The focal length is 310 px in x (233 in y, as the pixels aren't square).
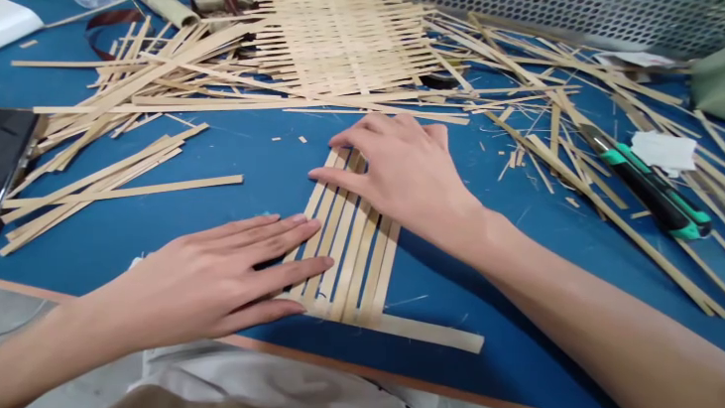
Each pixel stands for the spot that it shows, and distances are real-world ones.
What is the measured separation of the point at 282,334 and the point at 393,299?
9.5cm

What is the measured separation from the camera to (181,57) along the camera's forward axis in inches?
11.62

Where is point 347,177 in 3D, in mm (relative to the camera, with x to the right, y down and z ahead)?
(-14, -31, 280)

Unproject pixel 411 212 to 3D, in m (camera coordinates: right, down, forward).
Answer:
(0.033, 0.008, 0.243)

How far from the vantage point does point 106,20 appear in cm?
28.7

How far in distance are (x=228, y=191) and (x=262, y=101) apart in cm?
14.5

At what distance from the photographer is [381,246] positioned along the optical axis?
29.6 centimetres

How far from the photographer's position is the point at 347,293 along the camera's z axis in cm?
26.9

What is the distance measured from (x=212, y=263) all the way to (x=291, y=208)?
4.16 inches

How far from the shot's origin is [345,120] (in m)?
0.34

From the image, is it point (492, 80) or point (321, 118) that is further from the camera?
point (492, 80)

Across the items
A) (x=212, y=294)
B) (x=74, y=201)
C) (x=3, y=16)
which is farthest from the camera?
(x=3, y=16)

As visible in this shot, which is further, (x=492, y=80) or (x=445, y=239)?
(x=492, y=80)

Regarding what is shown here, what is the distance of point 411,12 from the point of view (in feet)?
1.28

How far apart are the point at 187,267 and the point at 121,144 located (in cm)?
19.6

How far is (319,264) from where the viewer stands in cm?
25.9

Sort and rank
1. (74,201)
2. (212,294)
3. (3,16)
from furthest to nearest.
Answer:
(3,16)
(74,201)
(212,294)

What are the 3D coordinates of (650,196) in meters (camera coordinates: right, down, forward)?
(0.281, -0.014, 0.397)

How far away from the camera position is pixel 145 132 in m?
0.27

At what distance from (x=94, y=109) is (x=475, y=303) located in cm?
42.1

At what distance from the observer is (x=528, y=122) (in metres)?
0.42

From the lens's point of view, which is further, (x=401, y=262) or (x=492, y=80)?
(x=492, y=80)

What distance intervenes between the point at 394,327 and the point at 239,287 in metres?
0.14
